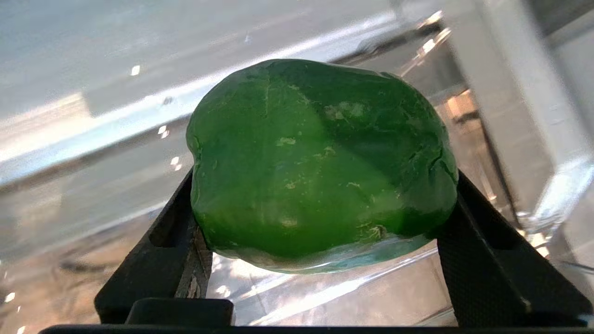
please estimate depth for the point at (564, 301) Roughly 6.3 cm
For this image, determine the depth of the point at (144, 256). Roughly 7.2 cm
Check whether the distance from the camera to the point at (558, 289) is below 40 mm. No
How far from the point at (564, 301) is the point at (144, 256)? Roughly 9.4 cm
